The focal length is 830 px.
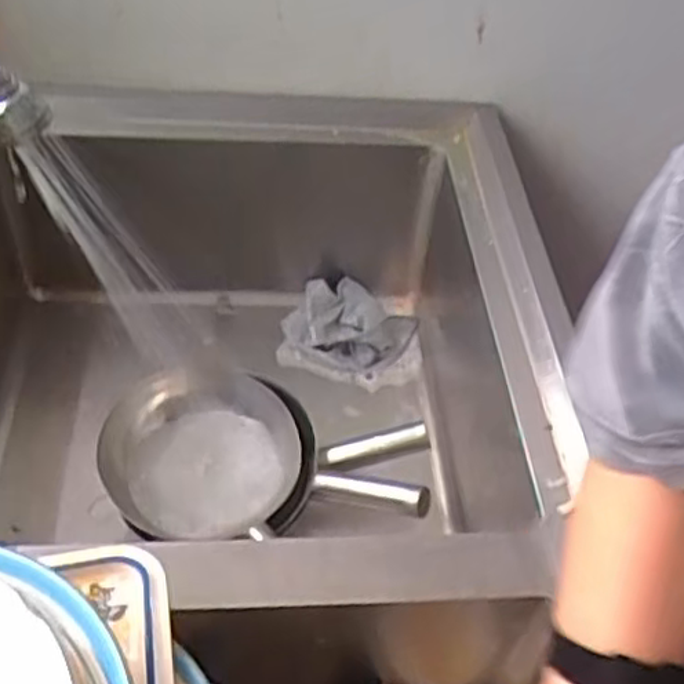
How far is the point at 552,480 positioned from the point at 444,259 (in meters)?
0.48

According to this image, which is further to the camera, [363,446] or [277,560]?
[363,446]

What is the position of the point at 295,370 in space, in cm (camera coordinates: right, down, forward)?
(-5.5, 3.4, 100.1)

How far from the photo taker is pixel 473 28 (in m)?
0.90

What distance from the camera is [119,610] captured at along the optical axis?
1.657ft

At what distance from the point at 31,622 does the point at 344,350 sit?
62.0 cm

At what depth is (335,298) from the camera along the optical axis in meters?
1.03

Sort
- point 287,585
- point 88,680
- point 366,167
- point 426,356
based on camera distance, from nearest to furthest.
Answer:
point 88,680 < point 287,585 < point 366,167 < point 426,356

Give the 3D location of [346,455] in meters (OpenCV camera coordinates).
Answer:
(0.005, 0.116, 0.855)

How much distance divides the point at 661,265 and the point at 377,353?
2.298 ft

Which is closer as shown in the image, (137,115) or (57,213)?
(57,213)

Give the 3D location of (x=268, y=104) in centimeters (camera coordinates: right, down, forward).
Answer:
(-7.9, -25.5, 89.4)

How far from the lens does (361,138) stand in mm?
916

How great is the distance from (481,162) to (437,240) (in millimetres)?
171

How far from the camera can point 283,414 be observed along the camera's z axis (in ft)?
2.77

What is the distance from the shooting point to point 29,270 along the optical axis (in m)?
0.96

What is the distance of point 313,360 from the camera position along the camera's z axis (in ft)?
3.30

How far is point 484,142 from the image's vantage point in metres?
0.93

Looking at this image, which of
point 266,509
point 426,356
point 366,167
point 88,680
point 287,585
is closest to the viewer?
point 88,680

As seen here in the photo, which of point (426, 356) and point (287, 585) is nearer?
point (287, 585)

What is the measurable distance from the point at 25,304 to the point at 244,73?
14.98 inches

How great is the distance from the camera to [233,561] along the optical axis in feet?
1.91

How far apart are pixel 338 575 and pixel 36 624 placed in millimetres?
228
